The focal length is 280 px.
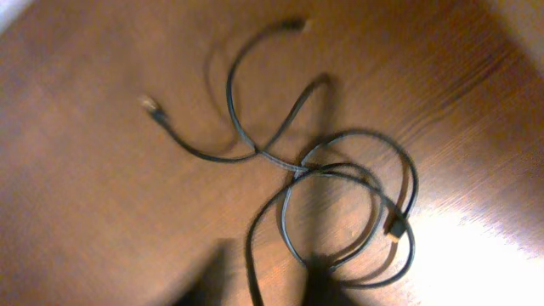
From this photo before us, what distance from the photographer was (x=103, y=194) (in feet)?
1.156

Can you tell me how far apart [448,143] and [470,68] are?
3.40 inches

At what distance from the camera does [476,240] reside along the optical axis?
1.026 ft

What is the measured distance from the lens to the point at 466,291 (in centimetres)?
31.6

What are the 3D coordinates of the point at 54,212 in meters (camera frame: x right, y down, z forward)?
(-0.283, 0.080, 0.360)

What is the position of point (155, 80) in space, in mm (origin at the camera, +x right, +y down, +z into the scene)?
(-140, -88, 339)

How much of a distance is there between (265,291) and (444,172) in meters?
0.254

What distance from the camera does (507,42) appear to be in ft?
0.986

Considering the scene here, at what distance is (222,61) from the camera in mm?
330

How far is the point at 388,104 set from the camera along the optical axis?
315 mm

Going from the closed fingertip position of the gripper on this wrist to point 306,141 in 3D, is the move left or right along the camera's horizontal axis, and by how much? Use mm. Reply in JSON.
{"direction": "right", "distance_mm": 44}

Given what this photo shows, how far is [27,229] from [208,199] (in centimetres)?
25.4

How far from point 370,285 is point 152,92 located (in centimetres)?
35.2

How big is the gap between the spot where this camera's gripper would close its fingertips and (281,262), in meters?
0.260

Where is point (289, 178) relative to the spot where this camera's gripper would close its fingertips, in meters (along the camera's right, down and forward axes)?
(0.024, -0.004, 0.234)

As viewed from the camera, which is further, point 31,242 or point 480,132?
point 31,242

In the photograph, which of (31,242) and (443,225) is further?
(31,242)

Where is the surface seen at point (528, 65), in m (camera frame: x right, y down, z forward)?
(0.283, -0.095, 0.299)

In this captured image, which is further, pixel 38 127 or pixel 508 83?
pixel 38 127

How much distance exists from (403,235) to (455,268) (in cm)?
6.9

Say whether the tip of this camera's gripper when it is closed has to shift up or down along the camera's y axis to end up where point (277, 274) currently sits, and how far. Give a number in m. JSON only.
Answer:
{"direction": "down", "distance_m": 0.115}

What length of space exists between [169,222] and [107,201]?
3.40 inches

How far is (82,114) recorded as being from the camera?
350 mm

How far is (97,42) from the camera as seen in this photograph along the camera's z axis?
343 millimetres

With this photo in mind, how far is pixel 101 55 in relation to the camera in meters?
0.344
